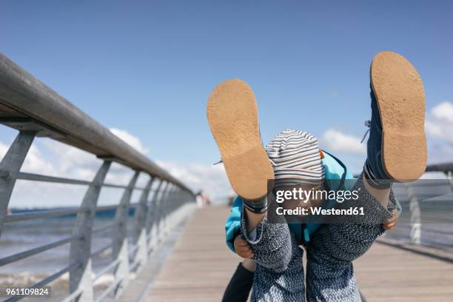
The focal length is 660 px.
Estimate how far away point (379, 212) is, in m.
1.427
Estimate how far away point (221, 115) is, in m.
1.408
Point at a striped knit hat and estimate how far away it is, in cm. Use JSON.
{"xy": [295, 158], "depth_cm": 153.9}
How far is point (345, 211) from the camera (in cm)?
149.6
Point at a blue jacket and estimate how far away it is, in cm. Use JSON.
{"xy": [308, 229], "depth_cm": 160.6}
